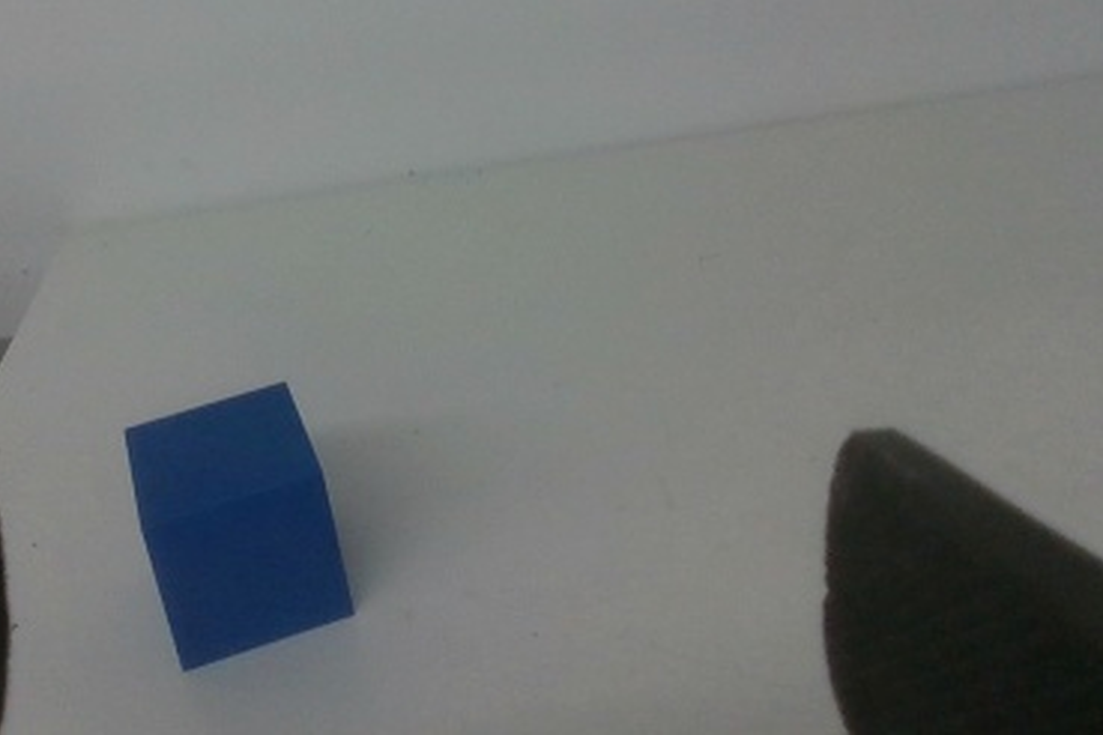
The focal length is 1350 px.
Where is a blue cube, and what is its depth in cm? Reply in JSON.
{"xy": [228, 476], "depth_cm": 36.7}
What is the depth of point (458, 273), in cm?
55.7
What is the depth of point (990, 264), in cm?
49.3
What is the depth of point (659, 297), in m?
0.514
